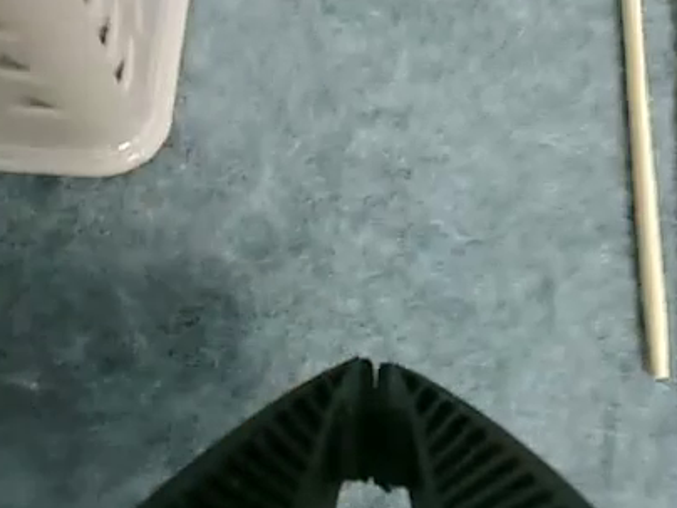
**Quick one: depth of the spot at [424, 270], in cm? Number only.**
20.6

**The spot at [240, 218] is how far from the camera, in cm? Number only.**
20.8

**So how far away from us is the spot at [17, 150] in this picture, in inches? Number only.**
8.0

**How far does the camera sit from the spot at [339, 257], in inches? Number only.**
8.1

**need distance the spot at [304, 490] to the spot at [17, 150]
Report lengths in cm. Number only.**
14.2

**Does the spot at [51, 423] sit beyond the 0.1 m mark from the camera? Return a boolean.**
true

